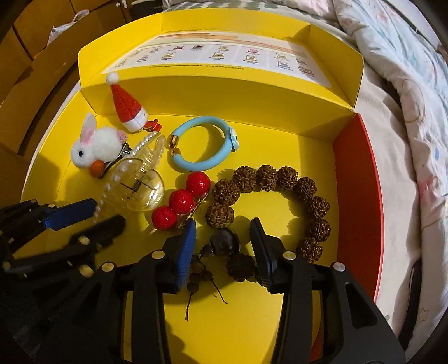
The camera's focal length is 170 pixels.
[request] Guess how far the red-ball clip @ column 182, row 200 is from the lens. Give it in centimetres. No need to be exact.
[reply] 12 cm
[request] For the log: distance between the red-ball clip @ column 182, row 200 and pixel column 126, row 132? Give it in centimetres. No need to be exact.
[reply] 12 cm
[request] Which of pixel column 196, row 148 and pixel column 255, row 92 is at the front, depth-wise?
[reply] pixel column 255, row 92
